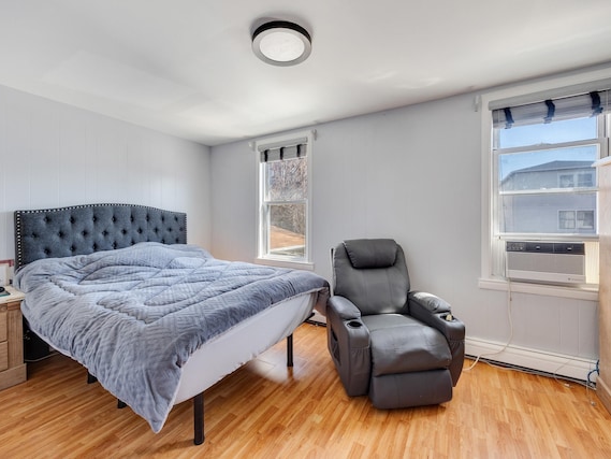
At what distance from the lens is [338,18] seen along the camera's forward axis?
5.06ft

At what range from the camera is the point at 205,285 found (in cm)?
193

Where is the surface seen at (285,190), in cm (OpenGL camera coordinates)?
(-27, 50, -359)

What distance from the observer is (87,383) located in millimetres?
2053

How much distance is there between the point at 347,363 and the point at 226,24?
7.11 feet

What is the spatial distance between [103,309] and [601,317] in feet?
10.4

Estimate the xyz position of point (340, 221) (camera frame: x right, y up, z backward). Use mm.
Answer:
(391, 85, -3115)

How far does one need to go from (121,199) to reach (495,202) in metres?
3.73

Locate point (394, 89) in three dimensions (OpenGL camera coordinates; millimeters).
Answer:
(757, 1191, -2389)

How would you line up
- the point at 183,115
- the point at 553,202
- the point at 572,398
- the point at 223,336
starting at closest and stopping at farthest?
the point at 223,336, the point at 572,398, the point at 553,202, the point at 183,115

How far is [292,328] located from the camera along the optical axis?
7.18 ft

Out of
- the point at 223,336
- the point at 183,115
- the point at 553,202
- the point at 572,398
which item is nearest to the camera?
the point at 223,336

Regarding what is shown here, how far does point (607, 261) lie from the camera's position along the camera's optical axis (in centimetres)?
186

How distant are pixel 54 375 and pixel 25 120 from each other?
2142 millimetres

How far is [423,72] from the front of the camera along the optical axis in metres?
2.12

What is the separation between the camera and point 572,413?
177 centimetres

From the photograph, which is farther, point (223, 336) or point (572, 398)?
point (572, 398)

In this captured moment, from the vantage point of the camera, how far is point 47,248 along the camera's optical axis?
239cm

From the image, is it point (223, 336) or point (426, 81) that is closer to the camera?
point (223, 336)

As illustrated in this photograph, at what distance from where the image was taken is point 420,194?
2.68 m

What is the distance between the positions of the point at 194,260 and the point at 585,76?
3.50 m

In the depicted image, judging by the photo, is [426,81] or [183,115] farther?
[183,115]

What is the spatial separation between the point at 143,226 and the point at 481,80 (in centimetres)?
357
